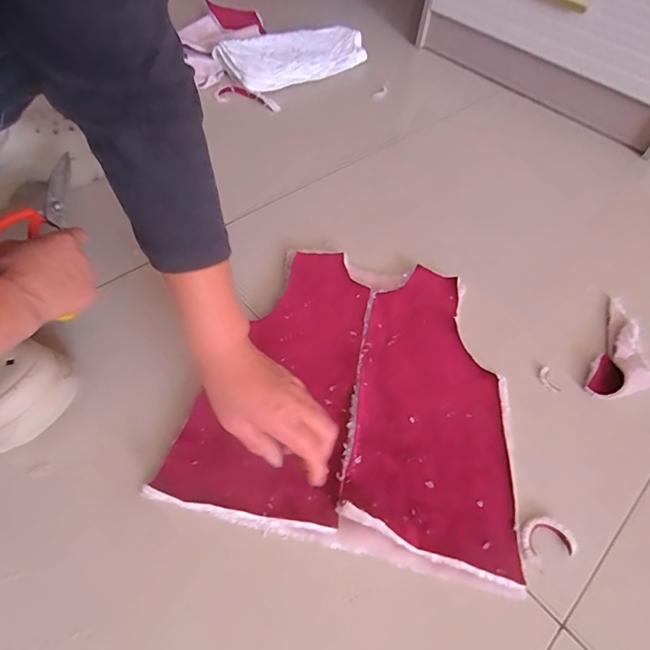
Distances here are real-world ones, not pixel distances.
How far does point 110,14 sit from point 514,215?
3.305 feet

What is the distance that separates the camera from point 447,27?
34.56 inches

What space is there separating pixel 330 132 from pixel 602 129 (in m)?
0.528

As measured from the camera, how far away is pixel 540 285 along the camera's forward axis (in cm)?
108.0

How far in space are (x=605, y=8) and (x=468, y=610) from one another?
0.900 metres

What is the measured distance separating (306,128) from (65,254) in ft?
1.693

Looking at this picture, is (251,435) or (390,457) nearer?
(251,435)

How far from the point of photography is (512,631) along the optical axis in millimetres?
385

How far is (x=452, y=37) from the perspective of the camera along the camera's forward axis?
2.911 ft

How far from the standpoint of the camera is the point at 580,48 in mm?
764

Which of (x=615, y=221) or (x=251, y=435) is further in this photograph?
(x=615, y=221)

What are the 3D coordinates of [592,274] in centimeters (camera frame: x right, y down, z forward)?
(61.9, -11.8, 99.5)

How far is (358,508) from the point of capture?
1.227ft

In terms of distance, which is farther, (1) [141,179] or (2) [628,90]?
(2) [628,90]

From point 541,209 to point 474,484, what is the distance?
810 millimetres

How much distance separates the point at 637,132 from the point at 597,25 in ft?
0.652

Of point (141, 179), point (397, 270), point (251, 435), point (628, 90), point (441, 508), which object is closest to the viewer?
point (141, 179)

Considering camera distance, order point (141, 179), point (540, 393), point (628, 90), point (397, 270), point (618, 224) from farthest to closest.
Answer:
point (618, 224), point (628, 90), point (397, 270), point (540, 393), point (141, 179)

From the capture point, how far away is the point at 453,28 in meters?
0.872

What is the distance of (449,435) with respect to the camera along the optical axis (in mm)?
445

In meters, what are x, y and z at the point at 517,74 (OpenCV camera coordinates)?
(0.385, -0.499, 0.858)

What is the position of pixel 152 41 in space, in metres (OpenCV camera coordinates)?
(-0.101, -0.166, 0.251)

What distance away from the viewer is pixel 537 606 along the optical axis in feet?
1.232
